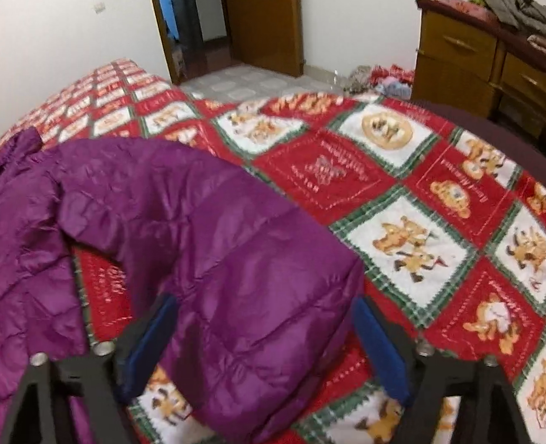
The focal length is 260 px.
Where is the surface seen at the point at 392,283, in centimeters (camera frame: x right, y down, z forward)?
(7.8, 3.9, 15.2)

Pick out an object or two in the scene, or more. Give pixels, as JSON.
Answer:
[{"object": "wooden dresser", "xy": [500, 67]}, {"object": "door", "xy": [262, 4]}]

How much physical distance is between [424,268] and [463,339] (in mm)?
59

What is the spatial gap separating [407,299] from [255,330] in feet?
0.326

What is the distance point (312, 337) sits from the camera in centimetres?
10.7

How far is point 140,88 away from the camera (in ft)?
1.561

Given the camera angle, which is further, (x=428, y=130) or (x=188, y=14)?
(x=188, y=14)

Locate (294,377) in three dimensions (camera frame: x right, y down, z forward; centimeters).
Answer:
(1.0, 6.7, 9.6)

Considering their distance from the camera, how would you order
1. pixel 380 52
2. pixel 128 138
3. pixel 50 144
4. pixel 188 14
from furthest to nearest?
pixel 188 14 → pixel 380 52 → pixel 50 144 → pixel 128 138

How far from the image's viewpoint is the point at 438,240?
169mm

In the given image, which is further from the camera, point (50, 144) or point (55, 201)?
point (50, 144)

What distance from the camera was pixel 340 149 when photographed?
0.739 ft

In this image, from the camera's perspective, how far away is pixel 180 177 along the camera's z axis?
0.676 ft

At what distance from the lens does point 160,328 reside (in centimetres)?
8.4

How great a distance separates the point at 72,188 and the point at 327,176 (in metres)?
0.257

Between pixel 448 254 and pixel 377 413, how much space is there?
12.6 cm

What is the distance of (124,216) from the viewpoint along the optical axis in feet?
0.597

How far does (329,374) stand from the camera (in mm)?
115
